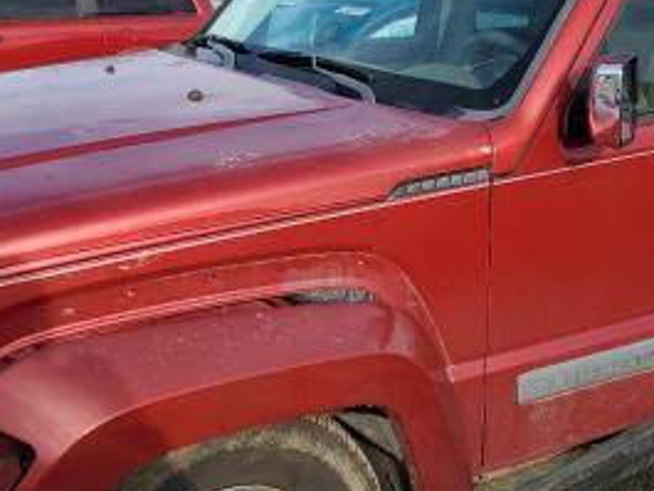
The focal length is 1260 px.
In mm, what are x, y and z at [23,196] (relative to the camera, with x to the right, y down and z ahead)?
(-609, -100, 2588)

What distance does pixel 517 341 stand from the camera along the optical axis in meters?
3.18

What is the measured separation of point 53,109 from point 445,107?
3.24 feet

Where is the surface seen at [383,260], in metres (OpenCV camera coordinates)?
(0.13, 0.03, 2.89)

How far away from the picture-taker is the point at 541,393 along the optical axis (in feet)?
10.7

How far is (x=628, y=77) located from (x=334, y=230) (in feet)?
2.74

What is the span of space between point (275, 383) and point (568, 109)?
1081 mm

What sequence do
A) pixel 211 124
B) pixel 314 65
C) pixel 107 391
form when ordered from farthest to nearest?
pixel 314 65
pixel 211 124
pixel 107 391

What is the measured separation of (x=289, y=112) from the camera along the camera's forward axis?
311 centimetres

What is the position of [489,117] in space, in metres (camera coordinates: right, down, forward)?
(0.40, -0.31, 3.07)

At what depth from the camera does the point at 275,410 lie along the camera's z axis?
8.55 feet

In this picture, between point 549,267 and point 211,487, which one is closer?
point 211,487

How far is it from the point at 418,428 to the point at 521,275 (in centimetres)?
53

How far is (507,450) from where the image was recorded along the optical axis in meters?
3.27

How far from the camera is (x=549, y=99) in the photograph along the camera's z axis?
3.10 metres

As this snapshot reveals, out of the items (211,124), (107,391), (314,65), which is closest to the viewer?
(107,391)

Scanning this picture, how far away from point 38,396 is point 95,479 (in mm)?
194

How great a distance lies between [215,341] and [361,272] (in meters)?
0.42

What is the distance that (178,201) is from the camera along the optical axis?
8.63 feet

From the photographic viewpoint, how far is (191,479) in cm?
261

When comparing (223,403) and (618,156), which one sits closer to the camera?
(223,403)

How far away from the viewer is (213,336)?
258cm

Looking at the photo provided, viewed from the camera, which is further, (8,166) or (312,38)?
(312,38)
